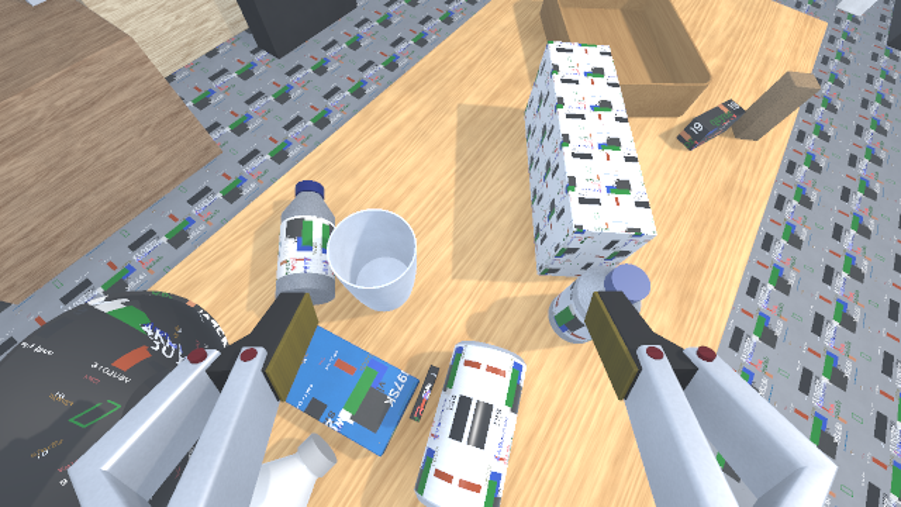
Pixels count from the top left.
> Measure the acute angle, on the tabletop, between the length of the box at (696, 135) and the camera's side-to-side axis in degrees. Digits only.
32
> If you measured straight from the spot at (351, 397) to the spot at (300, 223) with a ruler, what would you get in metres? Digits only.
0.169
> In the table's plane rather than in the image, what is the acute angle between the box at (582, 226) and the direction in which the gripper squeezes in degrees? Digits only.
88
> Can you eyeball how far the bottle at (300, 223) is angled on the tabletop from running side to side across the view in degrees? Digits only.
82
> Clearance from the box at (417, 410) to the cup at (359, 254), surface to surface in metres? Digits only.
0.066
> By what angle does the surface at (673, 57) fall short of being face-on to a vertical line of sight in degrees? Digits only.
90
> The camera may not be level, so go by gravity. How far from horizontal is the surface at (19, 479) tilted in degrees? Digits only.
56
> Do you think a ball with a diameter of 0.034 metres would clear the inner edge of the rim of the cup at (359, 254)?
Yes.
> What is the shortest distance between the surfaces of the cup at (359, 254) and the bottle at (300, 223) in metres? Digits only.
0.014
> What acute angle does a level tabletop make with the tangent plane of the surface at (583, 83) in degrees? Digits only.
0
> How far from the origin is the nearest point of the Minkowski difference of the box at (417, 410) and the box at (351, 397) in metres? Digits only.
0.005
